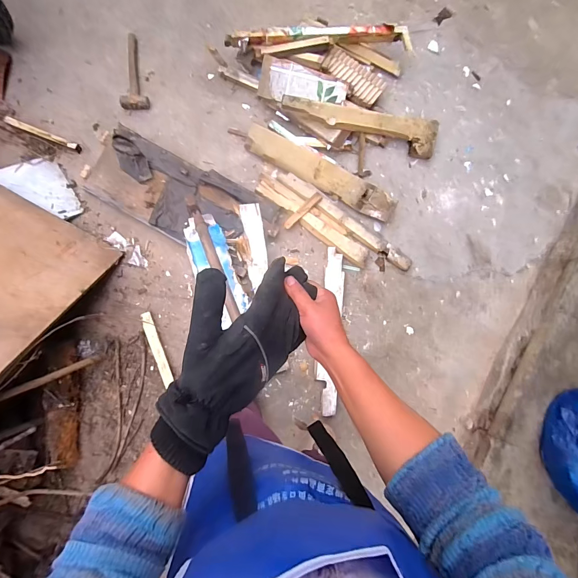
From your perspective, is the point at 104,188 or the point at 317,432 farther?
the point at 104,188

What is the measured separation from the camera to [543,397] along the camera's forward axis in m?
1.160

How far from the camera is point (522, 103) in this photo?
5.006 feet

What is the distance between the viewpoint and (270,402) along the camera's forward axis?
1.231 m

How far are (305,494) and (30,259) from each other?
3.713 feet

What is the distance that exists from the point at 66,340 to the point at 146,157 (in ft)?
2.358

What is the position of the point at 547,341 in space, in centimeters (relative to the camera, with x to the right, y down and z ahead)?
(95.5, 19.5, 120.8)

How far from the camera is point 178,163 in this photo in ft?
4.064

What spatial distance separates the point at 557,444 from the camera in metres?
1.031

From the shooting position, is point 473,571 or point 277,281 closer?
point 473,571

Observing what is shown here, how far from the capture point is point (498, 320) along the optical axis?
1354 mm

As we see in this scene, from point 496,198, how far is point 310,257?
2.841ft

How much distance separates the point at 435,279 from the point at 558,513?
2.900 ft

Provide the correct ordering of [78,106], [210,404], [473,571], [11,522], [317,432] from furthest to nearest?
1. [78,106]
2. [11,522]
3. [317,432]
4. [210,404]
5. [473,571]

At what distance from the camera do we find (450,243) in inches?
54.48

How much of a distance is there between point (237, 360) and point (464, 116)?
1.588 meters

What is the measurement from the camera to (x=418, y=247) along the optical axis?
1.381 meters

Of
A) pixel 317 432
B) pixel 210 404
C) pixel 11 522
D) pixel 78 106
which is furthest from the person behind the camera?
pixel 78 106

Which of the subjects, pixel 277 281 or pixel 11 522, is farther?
pixel 11 522

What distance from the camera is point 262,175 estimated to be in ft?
4.294

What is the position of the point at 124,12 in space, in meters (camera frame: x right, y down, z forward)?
(-0.651, -1.092, 1.293)

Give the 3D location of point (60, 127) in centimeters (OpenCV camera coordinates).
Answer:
(-87.5, -61.6, 125.1)

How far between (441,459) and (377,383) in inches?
3.57
